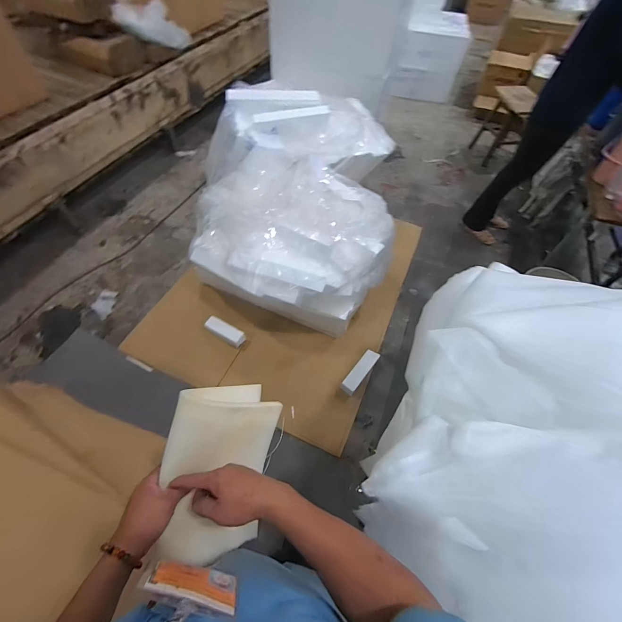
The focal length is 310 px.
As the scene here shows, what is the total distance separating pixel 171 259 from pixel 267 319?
77.0cm

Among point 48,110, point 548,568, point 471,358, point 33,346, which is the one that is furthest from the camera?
point 48,110

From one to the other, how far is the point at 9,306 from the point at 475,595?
2267 millimetres

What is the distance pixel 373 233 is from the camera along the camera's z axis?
52.12 inches

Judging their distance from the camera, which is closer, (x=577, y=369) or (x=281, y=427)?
(x=577, y=369)

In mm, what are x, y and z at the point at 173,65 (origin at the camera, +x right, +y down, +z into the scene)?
(-993, -1770, 2207)

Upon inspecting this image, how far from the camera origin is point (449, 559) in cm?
42.4

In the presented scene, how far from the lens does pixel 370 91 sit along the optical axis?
215.1cm

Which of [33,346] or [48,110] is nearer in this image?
[33,346]

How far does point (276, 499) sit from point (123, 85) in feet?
8.55

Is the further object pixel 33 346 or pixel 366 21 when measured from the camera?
pixel 366 21

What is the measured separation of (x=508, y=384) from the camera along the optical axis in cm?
53.2

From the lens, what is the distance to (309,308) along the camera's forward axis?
1716mm

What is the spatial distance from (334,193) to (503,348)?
1.14 metres

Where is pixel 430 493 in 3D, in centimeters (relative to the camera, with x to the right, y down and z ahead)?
(17.9, 27.5, 46.1)

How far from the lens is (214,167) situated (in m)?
1.94

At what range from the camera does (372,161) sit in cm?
188.5

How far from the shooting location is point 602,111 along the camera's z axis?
1.59 meters

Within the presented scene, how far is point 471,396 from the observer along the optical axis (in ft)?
1.89

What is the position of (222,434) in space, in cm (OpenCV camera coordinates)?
(-14.0, 19.4, 48.1)

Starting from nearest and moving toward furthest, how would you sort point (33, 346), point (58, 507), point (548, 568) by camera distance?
point (548, 568)
point (58, 507)
point (33, 346)

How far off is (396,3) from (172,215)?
192.2 centimetres

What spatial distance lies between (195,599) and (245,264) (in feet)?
3.76
